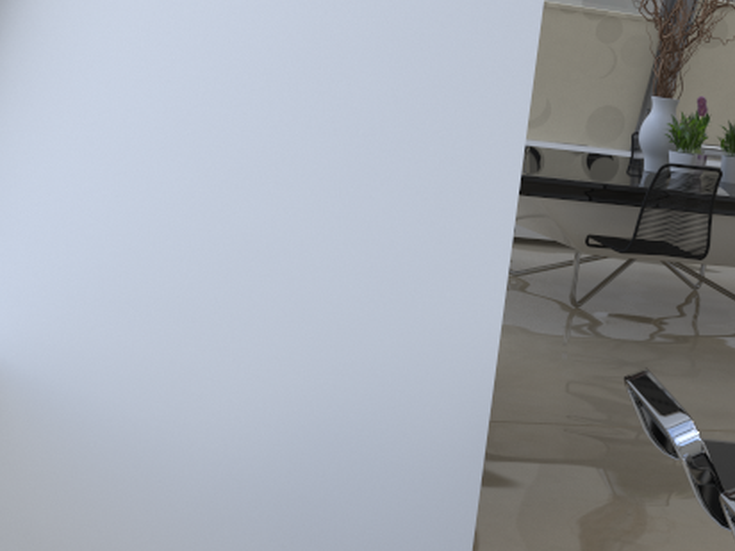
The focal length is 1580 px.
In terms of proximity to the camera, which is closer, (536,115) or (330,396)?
(330,396)

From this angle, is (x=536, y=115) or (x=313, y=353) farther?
(x=536, y=115)

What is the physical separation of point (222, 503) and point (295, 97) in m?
0.81

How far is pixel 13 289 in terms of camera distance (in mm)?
3098

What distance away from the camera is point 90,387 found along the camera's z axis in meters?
3.13

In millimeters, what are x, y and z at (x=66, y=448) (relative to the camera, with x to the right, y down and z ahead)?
(-580, 336, 3146)

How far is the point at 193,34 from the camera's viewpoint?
9.94 ft

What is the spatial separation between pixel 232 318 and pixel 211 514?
1.30ft

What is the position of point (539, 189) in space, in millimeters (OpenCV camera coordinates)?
(845, -421, 7724)

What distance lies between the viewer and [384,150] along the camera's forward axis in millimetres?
3064

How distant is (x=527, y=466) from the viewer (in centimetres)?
516

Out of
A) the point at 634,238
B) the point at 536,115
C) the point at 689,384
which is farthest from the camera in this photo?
the point at 536,115

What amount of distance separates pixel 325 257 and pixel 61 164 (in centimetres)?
53

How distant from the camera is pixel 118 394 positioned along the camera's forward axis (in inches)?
123

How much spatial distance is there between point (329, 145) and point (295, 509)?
2.38 feet

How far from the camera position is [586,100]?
1164 centimetres

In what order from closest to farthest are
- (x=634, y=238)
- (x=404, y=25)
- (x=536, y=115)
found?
(x=404, y=25), (x=634, y=238), (x=536, y=115)

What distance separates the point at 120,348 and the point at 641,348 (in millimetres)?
4840

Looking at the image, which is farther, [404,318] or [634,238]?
[634,238]

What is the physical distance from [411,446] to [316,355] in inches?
10.3

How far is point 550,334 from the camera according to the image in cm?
771

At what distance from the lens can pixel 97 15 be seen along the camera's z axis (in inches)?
119

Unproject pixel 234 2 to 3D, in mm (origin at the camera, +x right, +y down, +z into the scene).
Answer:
(-247, -514, 3021)
